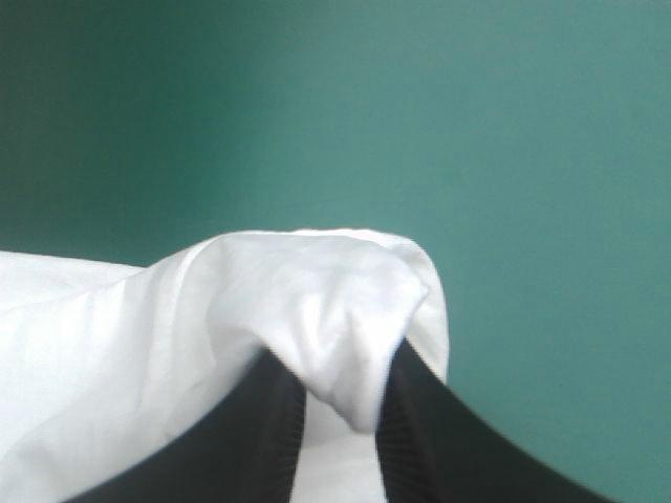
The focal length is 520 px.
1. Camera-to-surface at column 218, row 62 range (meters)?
Maybe 0.249m.
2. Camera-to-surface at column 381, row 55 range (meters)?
0.247m, roughly.
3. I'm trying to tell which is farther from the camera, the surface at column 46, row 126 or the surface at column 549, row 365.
The surface at column 46, row 126 is the more distant one.
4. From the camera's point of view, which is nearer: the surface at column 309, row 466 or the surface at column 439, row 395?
The surface at column 439, row 395.
